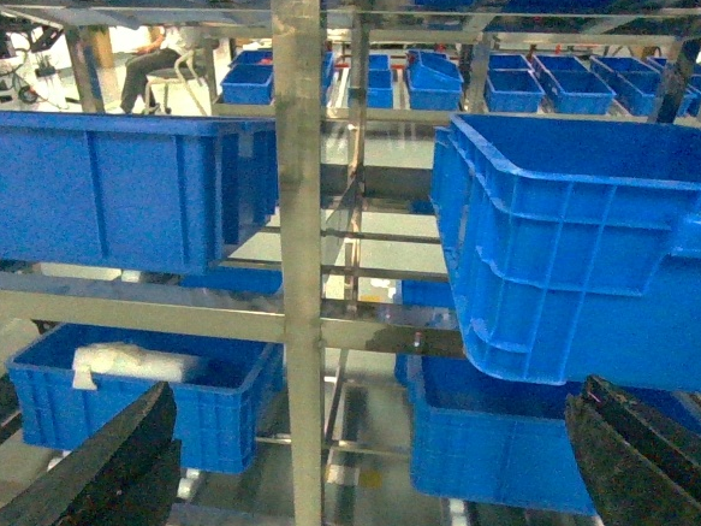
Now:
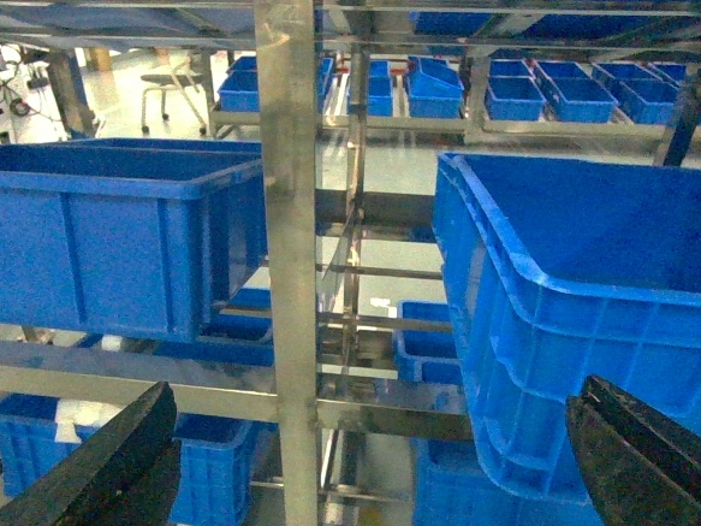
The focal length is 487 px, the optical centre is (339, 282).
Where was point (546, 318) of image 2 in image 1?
[521, 206]
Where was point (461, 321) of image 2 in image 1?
[454, 260]
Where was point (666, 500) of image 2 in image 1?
on the gripper
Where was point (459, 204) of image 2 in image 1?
[453, 154]
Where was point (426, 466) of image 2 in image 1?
[423, 409]
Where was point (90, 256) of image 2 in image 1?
[112, 194]
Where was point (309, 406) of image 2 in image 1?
[314, 326]
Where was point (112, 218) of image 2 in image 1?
[133, 156]
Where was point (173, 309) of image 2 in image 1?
[188, 244]
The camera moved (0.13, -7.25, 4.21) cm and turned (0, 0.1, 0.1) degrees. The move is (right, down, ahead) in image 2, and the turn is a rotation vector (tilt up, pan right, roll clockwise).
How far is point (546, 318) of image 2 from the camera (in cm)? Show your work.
Same point in image 1: (521, 206)
Lens distortion: small
Corrected for the turn = (521, 206) rotated by (0, -0.1, -0.1) degrees = (520, 206)
Disparity in y = 206 - 318 = -112 px
Pixels from centre = 206 - 282 = -76 px
Depth = (focal length × move down - pixels from centre × move ahead) / disparity = (487 × (-7.25) - (-76) × 4.21) / (-112) = (-3530.75 - (-319.96)) / (-112) = -3210.79 / (-112) = 28.7 cm
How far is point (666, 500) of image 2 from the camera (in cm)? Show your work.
Same point in image 1: it moves with the camera, so can't triangulate
Estimated depth ≈ 7.3 cm
